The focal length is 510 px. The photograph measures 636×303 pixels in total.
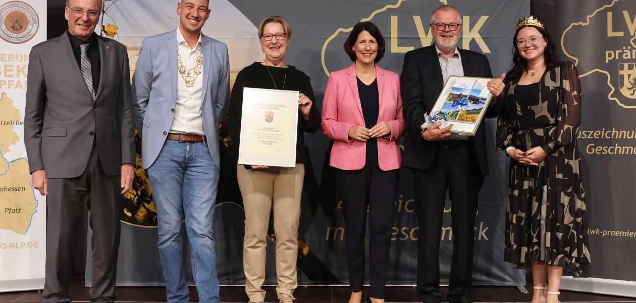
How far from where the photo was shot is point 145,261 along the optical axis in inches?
155

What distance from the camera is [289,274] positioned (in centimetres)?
328

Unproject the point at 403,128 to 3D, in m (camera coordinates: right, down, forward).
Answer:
(0.53, -0.14, 3.12)

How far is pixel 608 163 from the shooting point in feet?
12.2

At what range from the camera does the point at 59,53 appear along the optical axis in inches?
108

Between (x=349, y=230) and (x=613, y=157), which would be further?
(x=613, y=157)

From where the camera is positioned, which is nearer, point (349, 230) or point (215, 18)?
point (349, 230)

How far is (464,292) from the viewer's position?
3193mm

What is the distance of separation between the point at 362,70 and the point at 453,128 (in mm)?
683

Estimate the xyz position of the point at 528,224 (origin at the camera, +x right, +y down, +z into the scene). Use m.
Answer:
(1.29, 0.45, 3.11)

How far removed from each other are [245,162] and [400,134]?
956mm

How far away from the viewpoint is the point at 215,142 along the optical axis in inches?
118

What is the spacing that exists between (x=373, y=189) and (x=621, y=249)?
201cm

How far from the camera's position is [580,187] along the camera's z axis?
10.0 feet

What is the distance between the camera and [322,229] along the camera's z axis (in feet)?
12.9

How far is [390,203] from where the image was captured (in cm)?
310

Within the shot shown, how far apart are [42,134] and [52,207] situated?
399mm

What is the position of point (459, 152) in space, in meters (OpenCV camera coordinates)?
(0.86, 0.00, 3.10)

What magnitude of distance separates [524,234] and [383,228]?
86 cm

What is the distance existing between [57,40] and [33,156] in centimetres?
64

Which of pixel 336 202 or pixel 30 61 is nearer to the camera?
pixel 30 61
